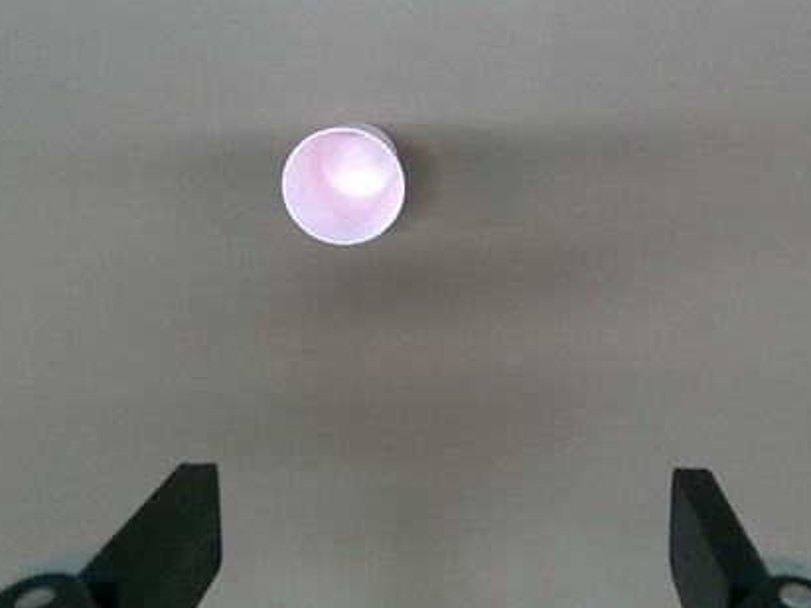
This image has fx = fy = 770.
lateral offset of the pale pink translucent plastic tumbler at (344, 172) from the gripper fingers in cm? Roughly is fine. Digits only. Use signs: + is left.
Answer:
10
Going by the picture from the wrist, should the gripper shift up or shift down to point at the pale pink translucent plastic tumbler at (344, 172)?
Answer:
up
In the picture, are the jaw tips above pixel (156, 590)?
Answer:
yes
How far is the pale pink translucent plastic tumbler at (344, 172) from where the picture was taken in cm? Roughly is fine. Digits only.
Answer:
56
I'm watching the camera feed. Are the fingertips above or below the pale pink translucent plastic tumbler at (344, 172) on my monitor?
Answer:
below
